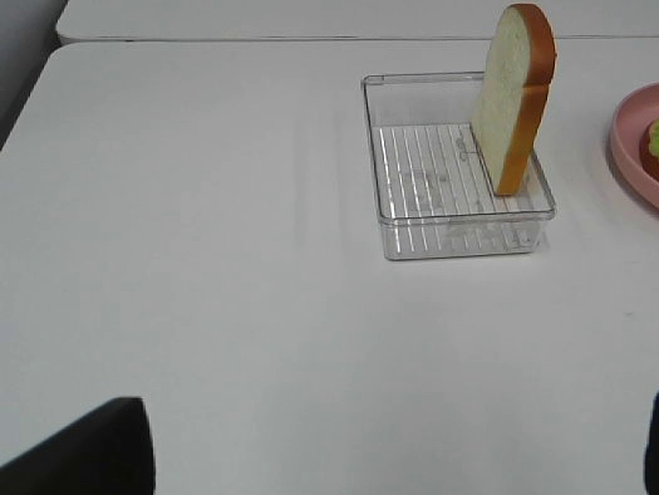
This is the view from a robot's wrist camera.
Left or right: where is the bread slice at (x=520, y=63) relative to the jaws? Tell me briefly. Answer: Easy: right.
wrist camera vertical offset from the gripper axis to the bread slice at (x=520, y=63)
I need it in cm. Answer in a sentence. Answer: I'd say 5.5 cm up.
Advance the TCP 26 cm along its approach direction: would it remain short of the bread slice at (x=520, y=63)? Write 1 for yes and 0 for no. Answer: 1
